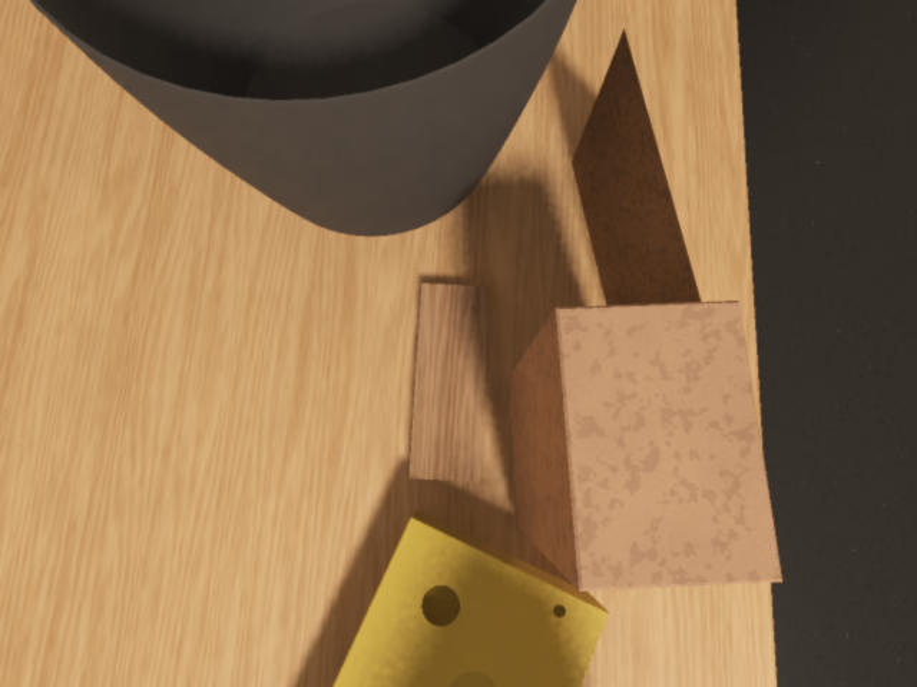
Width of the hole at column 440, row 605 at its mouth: 1.6 centimeters
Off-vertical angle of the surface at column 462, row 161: 10°
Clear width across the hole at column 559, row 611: 0.5 centimeters
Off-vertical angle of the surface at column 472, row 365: 90°
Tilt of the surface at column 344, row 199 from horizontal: 80°
